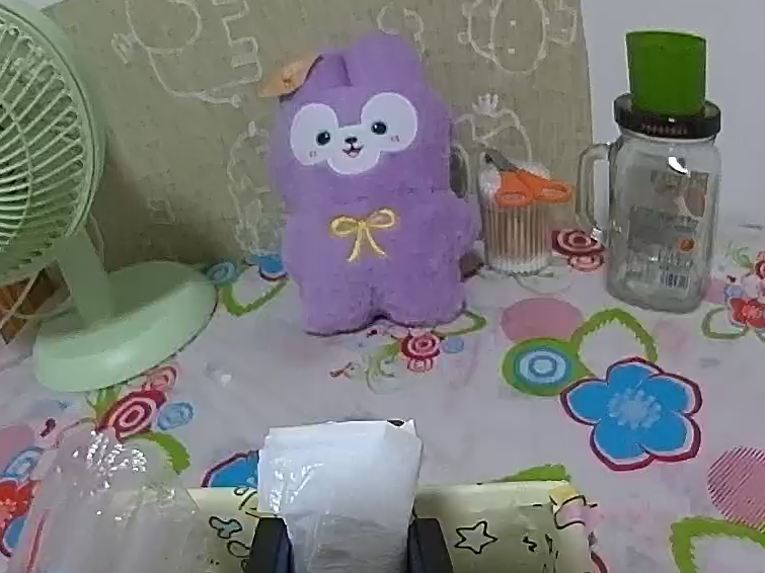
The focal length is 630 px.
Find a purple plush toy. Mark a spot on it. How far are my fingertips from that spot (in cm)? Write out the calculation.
Where the fingertips would meet: at (350, 553), depth ≈ 12.9 cm
Purple plush toy: at (376, 238), depth ≈ 40.5 cm
Forward = object depth − fingertip depth = 40.5 − 12.9 = 27.6 cm
Right of the fingertips ≈ 1.9 cm
Down from the fingertips ≈ -13.1 cm
Distance = √(forward² + right² + down²) = √(27.6² + 1.9² + (-13.1)²) = 30.6 cm
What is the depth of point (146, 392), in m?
0.440
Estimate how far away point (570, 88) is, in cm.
43.9
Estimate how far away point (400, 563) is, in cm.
11.1
